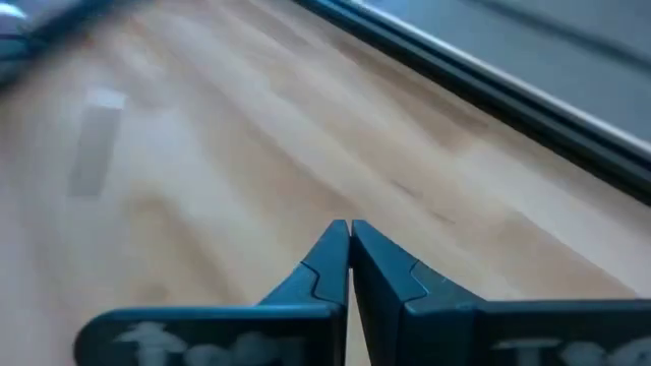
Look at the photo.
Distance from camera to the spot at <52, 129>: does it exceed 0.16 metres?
Yes.

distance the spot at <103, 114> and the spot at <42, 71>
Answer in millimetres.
138 millimetres.

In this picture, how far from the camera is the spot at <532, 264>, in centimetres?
20.2 centimetres.

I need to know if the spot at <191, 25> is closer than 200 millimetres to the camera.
No.

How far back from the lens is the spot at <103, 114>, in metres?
0.337 metres.

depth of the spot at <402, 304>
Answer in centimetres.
6.0 centimetres.

